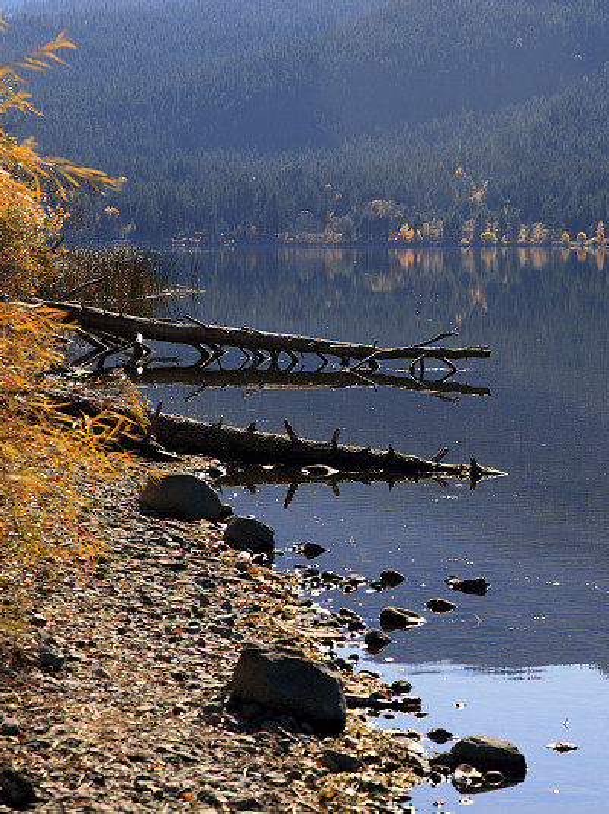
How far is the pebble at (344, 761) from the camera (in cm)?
1060.2
